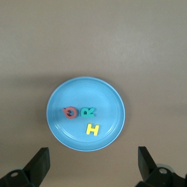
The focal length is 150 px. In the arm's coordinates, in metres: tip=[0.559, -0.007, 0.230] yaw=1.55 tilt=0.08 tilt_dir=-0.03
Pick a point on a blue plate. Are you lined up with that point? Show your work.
Blue plate: pixel (107, 97)
Spot straight below the gripper: (98, 99)
Error right in the picture ≈ 0.022 m
Error up in the picture ≈ 0.006 m
Picture right, in the arm's axes = (cos(yaw), sin(yaw)) = (cos(1.55), sin(1.55)) = (0.021, 1.000)
Picture up, in the arm's axes = (-sin(yaw), cos(yaw)) = (-1.000, 0.021)
Move = error right × picture right + error up × picture up = 0.022 × (0.021, 1.000) + 0.006 × (-1.000, 0.021) = (-0.006, 0.022) m
Target = tip + move = (0.559, -0.007) + (-0.006, 0.022) = (0.553, 0.015) m
Distance to move = √((-0.006)² + 0.022²) = 0.023 m
Lined up (within 0.02 m)? 0.023 ≥ 0.02, so no
